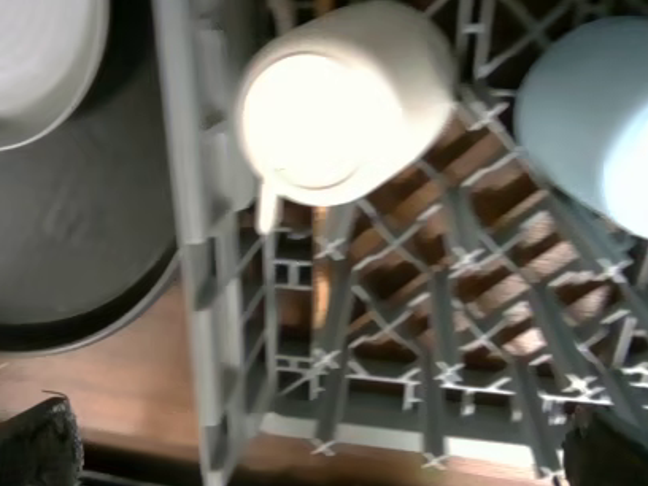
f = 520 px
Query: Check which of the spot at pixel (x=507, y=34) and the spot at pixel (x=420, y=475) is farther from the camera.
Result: The spot at pixel (x=420, y=475) is deeper.
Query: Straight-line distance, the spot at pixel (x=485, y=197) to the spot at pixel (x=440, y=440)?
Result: Around 5 in, point to point.
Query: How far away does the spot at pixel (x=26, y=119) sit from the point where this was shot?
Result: Around 11 in.
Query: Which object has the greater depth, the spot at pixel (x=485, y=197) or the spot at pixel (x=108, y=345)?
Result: It would be the spot at pixel (x=108, y=345).
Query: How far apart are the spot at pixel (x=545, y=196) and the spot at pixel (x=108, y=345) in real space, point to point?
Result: Estimated: 12 in.
